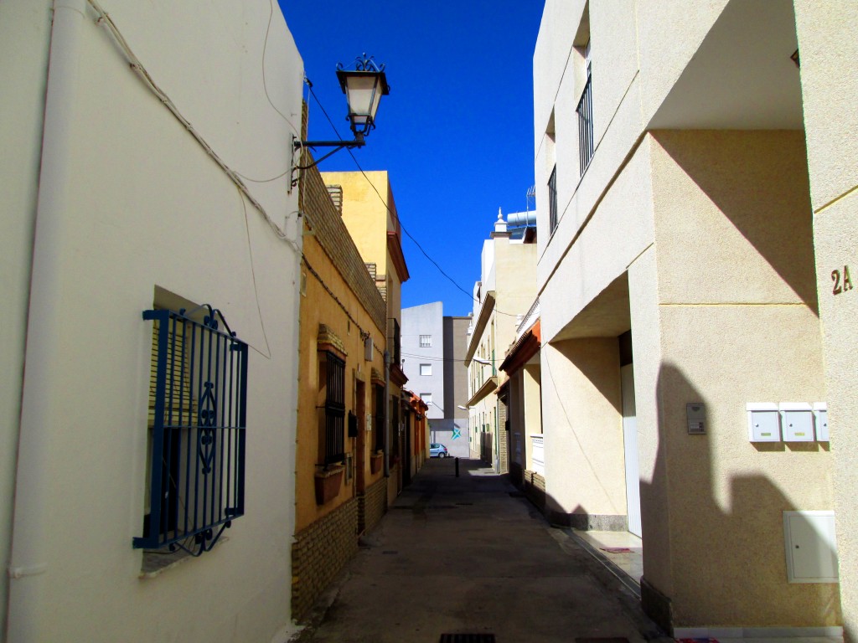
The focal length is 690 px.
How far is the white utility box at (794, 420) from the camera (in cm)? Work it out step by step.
Edge pixels: (796, 402), (796, 442)
Actual size ≈ 30.0 cm
Size in the image = 442 - 402 = 40 px
Distance = focal length × actual size / size in the image = 690 × 30.0 / 40 = 517.5 cm
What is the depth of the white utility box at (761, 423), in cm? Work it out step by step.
Edge pixels: (763, 402), (763, 443)
Actual size ≈ 30.2 cm
Size in the image = 443 - 402 = 41 px
Distance = focal length × actual size / size in the image = 690 × 30.2 / 41 = 508.2 cm
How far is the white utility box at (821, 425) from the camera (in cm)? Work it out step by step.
Edge pixels: (819, 402), (823, 443)
Actual size ≈ 30.7 cm
Size in the image = √((823 - 819)² + (443 - 402)²) = 41 px
Distance = focal length × actual size / size in the image = 690 × 30.7 / 41 = 516.7 cm
